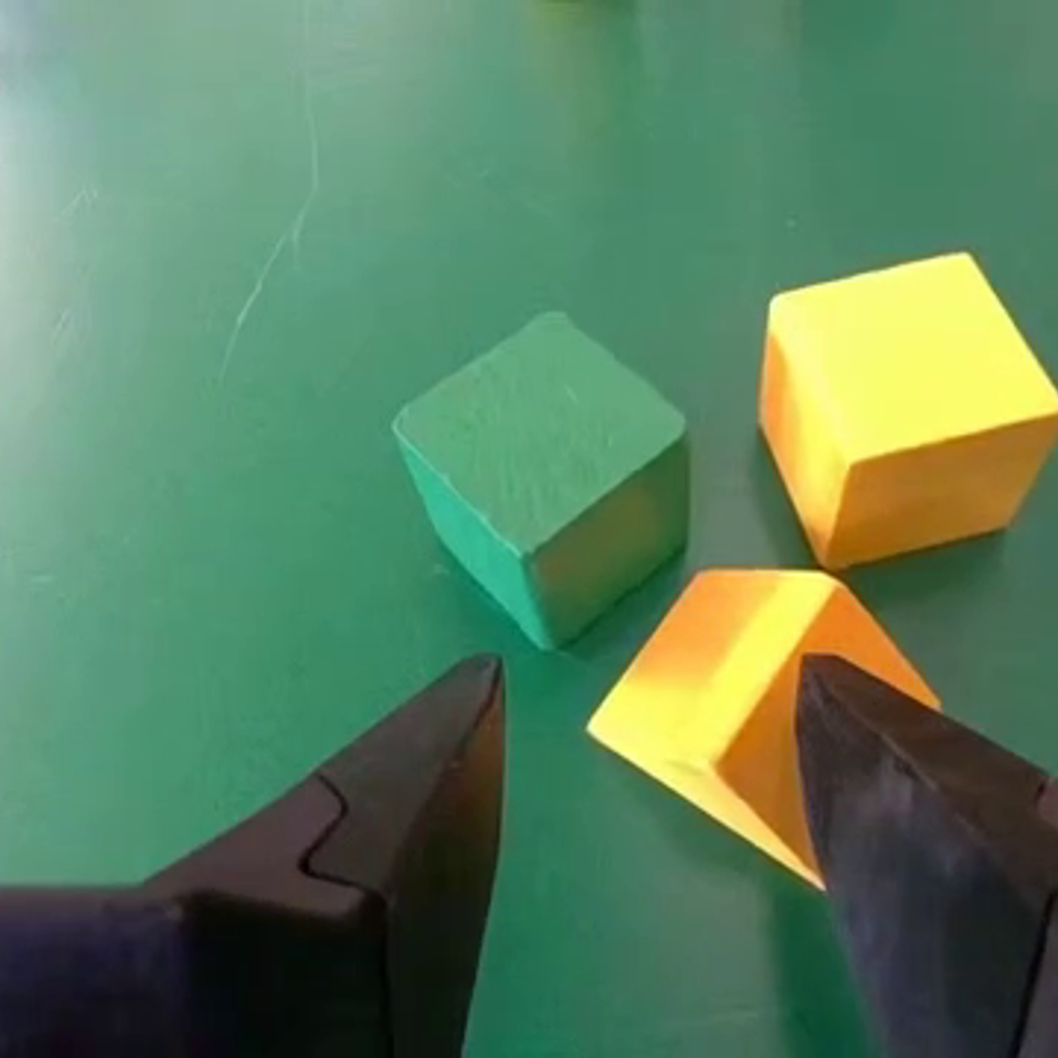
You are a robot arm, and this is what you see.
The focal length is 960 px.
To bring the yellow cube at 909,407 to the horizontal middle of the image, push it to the left.
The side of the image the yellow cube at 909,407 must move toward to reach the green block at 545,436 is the left.
